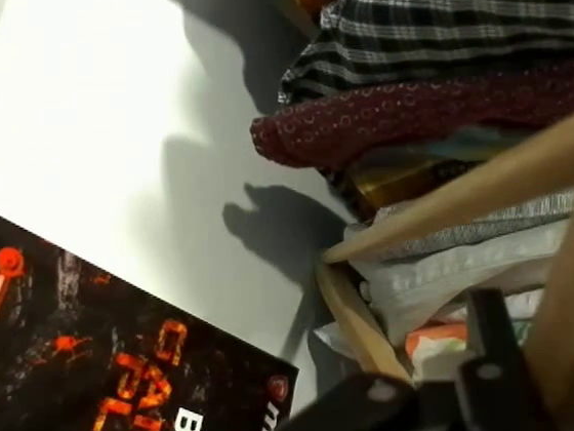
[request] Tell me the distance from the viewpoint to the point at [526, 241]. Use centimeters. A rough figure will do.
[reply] about 31 cm
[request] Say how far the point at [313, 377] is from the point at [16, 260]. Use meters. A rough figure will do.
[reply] about 0.21 m
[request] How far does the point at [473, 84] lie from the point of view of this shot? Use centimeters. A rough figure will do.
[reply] about 28 cm
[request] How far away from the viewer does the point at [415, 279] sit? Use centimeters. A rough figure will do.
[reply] about 34 cm
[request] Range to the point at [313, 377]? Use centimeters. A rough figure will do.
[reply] about 48 cm
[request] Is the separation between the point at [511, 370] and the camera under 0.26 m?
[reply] yes
